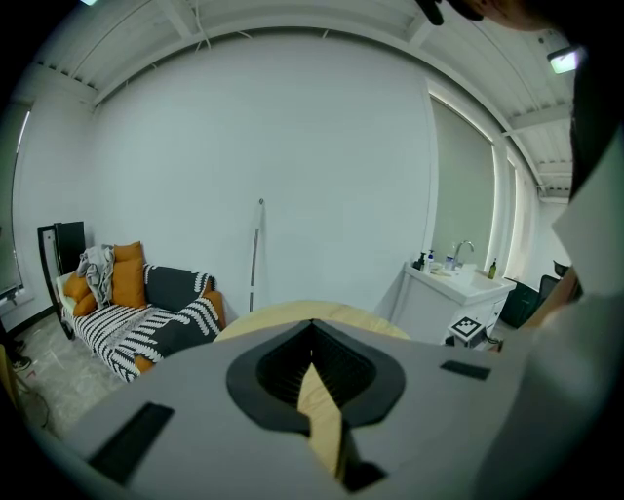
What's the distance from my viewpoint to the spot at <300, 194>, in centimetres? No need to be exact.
83 centimetres
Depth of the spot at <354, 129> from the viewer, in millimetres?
764 millimetres
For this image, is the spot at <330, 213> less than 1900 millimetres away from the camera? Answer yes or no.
yes
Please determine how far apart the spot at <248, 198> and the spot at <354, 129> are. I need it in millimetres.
799 millimetres
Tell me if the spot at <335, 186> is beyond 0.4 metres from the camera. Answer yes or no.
yes
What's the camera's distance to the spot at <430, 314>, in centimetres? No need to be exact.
69 centimetres
